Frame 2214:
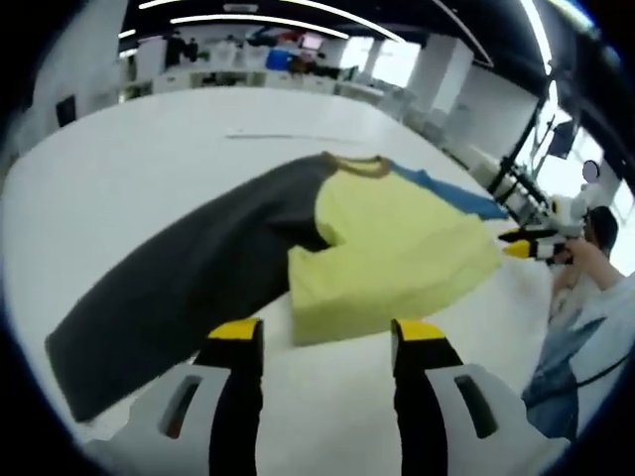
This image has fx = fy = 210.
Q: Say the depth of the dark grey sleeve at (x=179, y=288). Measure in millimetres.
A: Somewhere near 129 mm.
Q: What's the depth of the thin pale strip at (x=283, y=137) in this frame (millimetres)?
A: I'd say 368 mm.
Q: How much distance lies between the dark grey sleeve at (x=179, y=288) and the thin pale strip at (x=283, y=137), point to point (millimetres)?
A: About 329 mm.
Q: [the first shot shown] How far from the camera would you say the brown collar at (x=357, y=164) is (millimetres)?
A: Approximately 354 mm.
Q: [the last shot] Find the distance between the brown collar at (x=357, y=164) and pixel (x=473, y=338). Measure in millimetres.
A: It's about 318 mm.
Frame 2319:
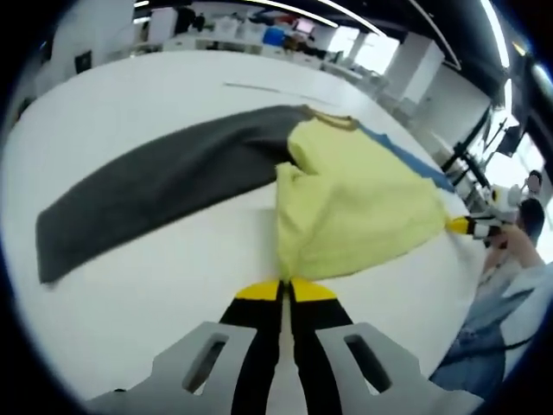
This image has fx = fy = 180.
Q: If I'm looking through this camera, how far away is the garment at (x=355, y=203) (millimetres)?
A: It's roughly 183 mm from the lens.
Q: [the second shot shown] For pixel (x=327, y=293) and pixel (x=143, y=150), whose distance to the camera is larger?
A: The more distant is pixel (x=143, y=150).
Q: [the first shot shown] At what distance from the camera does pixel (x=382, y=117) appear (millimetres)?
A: Close to 798 mm.
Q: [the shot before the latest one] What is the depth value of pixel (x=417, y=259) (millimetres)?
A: 220 mm.
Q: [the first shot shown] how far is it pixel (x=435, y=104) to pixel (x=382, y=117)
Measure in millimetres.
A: Straight line: 3383 mm.
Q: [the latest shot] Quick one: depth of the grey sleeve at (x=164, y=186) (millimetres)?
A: About 138 mm from the camera.
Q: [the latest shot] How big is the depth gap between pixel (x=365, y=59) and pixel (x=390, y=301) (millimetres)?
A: My estimate is 3430 mm.
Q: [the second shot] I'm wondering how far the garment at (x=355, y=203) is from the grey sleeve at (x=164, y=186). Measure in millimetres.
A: 187 mm
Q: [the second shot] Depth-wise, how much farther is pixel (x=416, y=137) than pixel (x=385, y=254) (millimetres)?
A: Around 3382 mm, I think.
